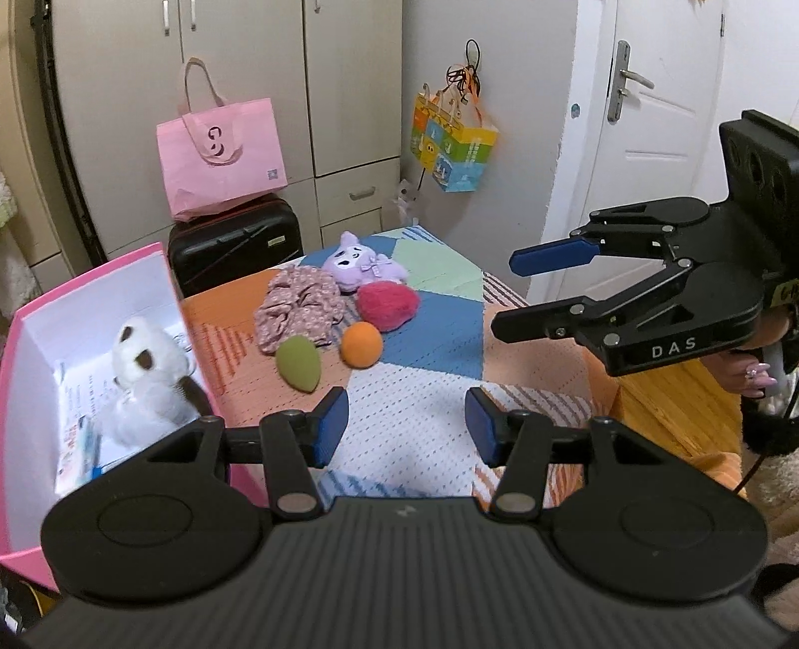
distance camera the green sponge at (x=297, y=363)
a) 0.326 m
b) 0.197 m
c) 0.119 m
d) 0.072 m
a

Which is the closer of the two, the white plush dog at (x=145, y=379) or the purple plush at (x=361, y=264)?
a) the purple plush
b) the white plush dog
b

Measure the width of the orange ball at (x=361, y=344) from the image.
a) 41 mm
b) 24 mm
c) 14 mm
a

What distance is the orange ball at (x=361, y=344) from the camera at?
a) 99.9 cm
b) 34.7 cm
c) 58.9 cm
b

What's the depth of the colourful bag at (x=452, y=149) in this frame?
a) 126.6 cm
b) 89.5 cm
b

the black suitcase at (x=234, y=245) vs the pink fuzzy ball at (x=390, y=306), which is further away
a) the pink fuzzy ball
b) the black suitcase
b

